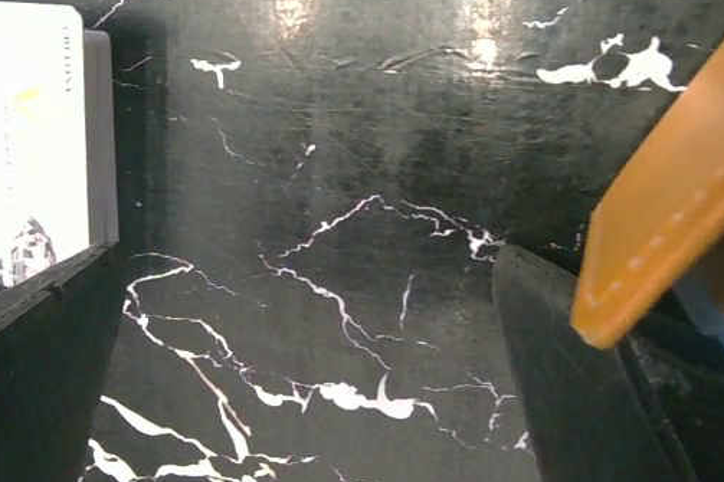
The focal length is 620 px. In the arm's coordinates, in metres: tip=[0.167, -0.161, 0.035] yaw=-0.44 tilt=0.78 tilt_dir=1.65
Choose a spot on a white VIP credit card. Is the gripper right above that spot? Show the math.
White VIP credit card: at (17, 39)
Going straight down, the gripper lands at: (354, 242)
Gap right in the image ≈ -0.096 m
Gap up in the image ≈ 0.054 m
Image right, in the arm's axes = (cos(yaw), sin(yaw)) = (cos(-0.44), sin(-0.44)) = (0.905, -0.426)
Image up, in the arm's axes = (-sin(yaw), cos(yaw)) = (0.426, 0.905)
Move = gap right × image right + gap up × image up = -0.096 × (0.905, -0.426) + 0.054 × (0.426, 0.905) = (-0.064, 0.090) m
Target = tip + move = (0.167, -0.161) + (-0.064, 0.090) = (0.103, -0.071) m
Length of the move = √((-0.064)² + 0.090²) = 0.110 m
Lined up (within 0.02 m)? 0.110 ≥ 0.02, so no
